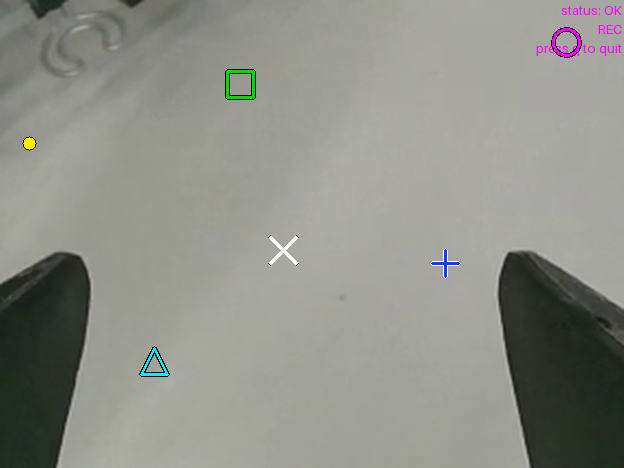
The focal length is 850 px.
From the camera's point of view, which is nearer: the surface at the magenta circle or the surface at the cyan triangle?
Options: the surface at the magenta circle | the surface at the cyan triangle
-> the surface at the cyan triangle
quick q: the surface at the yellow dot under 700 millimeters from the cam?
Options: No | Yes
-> Yes
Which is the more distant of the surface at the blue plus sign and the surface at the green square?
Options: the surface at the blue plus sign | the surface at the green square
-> the surface at the green square
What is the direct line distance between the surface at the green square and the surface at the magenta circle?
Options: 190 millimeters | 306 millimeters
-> 190 millimeters
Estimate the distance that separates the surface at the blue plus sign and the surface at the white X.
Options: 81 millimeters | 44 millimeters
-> 81 millimeters
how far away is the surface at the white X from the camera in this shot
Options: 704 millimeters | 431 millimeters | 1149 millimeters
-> 431 millimeters
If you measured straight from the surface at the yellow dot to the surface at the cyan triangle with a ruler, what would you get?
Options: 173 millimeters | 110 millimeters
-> 173 millimeters
